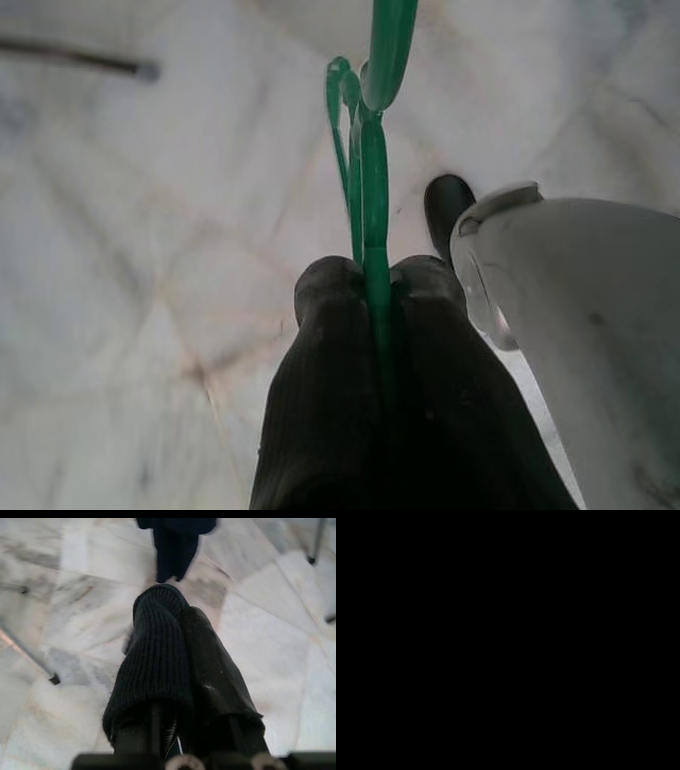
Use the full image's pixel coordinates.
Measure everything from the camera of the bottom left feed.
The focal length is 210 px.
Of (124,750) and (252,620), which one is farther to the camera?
(252,620)

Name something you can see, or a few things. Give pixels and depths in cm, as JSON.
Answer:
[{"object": "floor", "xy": [210, 596], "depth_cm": 80.8}]

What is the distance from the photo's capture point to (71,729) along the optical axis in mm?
669

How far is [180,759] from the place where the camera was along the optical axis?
0.066 metres

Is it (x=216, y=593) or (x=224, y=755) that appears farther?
(x=216, y=593)

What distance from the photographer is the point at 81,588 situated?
836mm

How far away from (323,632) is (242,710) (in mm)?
863

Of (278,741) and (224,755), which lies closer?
(224,755)

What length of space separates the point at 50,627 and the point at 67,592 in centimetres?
15.1

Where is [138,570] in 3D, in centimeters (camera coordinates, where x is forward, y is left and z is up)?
(85.0, 11.5, 28.1)

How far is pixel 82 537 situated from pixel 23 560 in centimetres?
25.6

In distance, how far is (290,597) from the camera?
0.807m

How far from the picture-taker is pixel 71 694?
0.704 m

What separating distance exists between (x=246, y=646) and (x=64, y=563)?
0.785 metres

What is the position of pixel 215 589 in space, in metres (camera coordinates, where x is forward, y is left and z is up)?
(0.816, -0.183, 0.195)

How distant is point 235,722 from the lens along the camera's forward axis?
8.3 centimetres

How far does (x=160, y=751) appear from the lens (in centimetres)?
7.0

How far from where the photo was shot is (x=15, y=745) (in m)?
0.660
